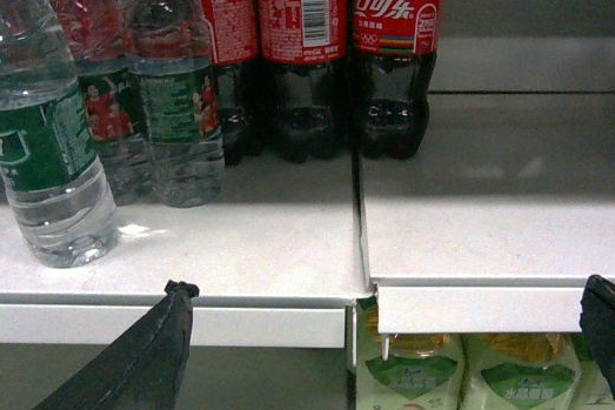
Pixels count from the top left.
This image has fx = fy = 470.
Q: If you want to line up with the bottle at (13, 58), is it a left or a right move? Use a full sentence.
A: Relative to the end effector, the bottle at (13, 58) falls on the left.
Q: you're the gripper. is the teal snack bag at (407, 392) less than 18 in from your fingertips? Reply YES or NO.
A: YES
